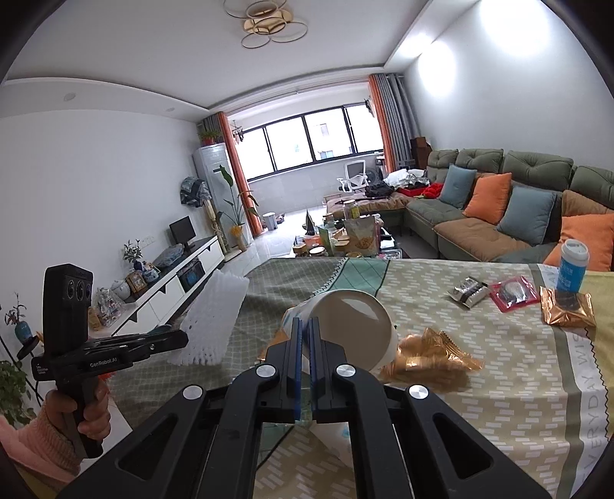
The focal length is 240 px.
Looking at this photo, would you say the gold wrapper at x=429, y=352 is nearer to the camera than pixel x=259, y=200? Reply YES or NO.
YES
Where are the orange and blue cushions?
On the sofa
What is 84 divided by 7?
84 divided by 7 is 12.
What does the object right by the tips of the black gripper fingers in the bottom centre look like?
It looks like a white, round, hollow container.
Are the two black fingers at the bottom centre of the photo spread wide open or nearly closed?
They are nearly closed, with their tips close together.
